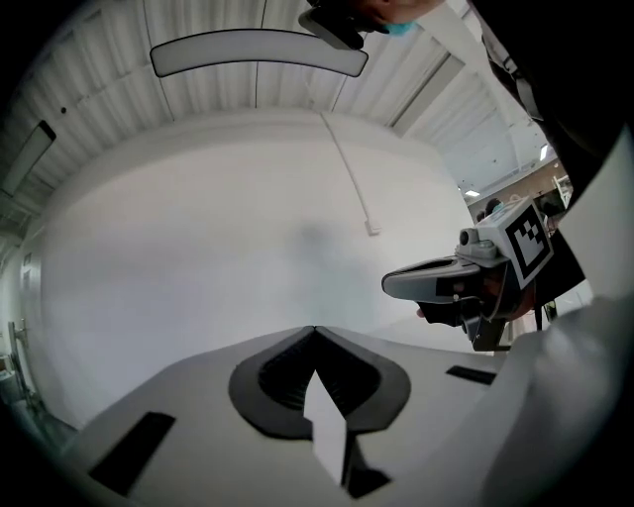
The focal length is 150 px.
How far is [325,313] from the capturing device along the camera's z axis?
722 mm

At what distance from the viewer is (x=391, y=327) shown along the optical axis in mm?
761

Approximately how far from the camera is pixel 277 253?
2.514ft

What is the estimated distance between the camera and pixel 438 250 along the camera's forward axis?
1.028 metres

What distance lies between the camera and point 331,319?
71.9 cm

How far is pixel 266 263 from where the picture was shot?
741 mm

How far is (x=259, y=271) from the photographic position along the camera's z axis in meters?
0.723

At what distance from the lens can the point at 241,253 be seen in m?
0.722

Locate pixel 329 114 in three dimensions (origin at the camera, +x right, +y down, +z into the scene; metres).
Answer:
(0.133, -1.377, 1.166)

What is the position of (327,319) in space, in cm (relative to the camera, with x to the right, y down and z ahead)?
(5.8, 33.8, 71.6)

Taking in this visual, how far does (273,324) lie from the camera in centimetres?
65.9

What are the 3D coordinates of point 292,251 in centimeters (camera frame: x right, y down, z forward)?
(-12.3, -0.9, 78.6)
